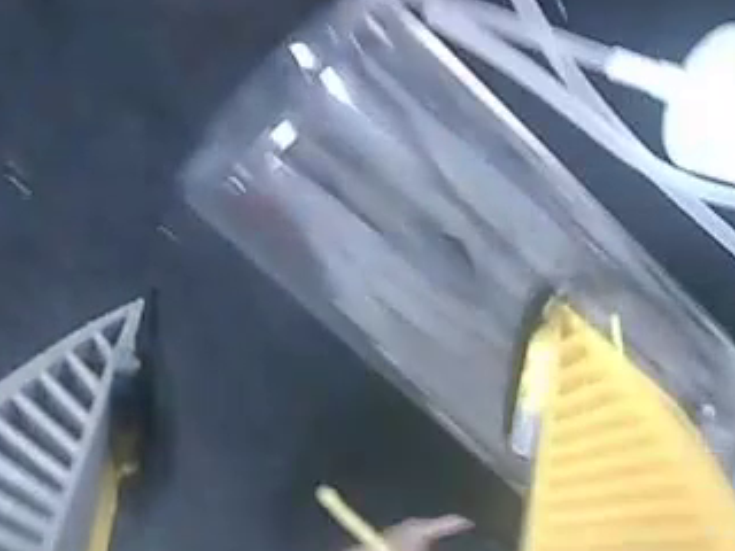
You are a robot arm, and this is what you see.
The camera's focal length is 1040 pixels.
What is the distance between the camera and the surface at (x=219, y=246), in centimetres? 18.4
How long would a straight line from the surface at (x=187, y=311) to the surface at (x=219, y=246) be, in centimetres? 1.4
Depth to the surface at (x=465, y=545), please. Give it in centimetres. 21.2
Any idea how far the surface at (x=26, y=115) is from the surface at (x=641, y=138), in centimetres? 10.4
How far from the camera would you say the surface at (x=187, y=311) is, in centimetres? 18.8
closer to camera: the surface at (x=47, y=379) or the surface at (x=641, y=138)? surface at (x=47, y=379)
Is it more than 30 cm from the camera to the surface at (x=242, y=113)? Nope
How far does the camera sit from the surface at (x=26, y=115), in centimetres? 17.3
